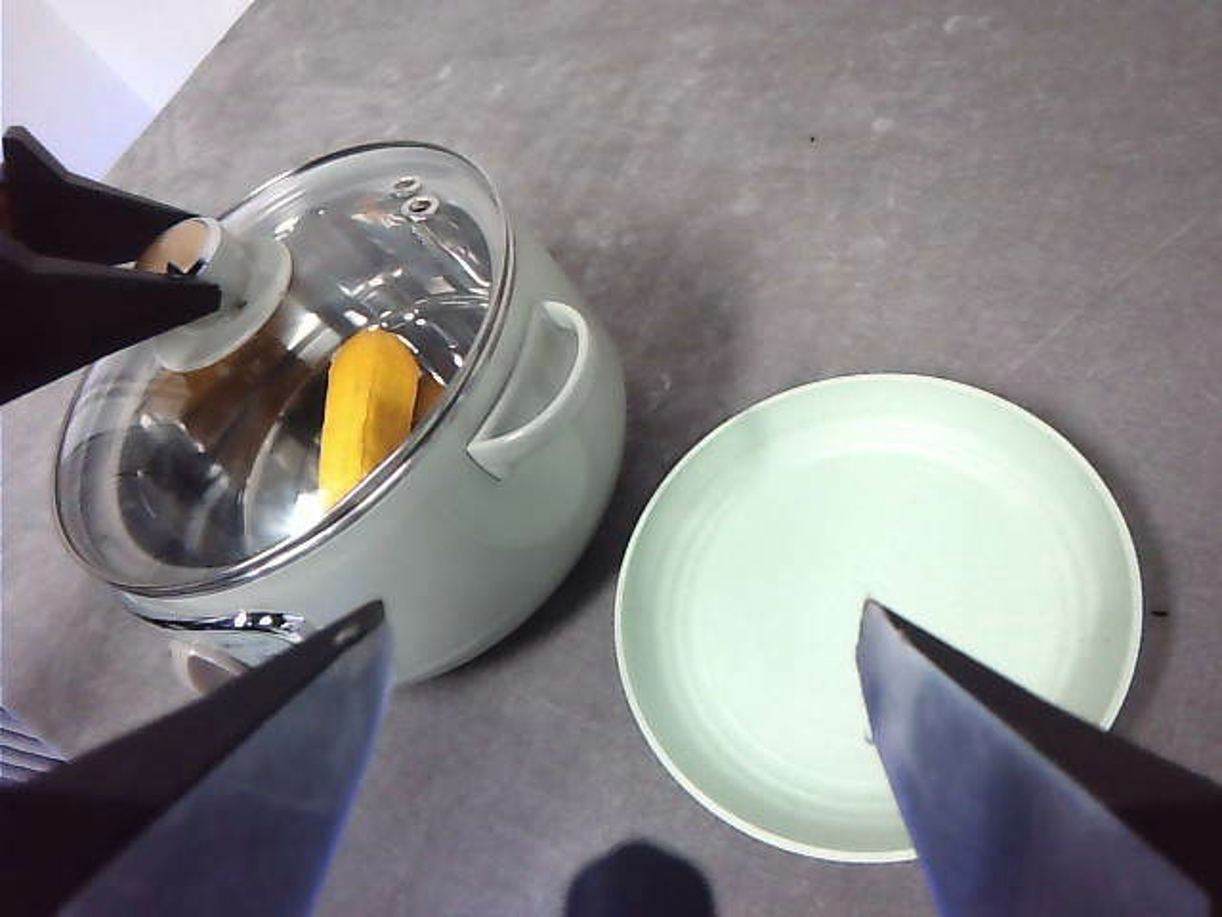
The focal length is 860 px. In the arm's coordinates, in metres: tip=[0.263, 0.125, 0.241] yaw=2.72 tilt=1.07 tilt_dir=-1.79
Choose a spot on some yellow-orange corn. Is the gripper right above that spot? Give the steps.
Yellow-orange corn: at (369, 411)
Where the gripper would land: (848, 907)
Error right in the picture ≈ -0.184 m
Error up in the picture ≈ 0.212 m
Picture right, in the arm's axes = (cos(yaw), sin(yaw)) = (cos(2.72), sin(2.72)) = (-0.912, 0.409)
Picture up, in the arm's axes = (-sin(yaw), cos(yaw)) = (-0.409, -0.912)
Move = error right × picture right + error up × picture up = -0.184 × (-0.912, 0.409) + 0.212 × (-0.409, -0.912) = (0.081, -0.269) m
New position = tip + move = (0.263, 0.125) + (0.081, -0.269) = (0.344, -0.144) m
Length of the move = √(0.081² + (-0.269)²) = 0.281 m
Lined up (within 0.02 m)? 0.281 ≥ 0.02, so no
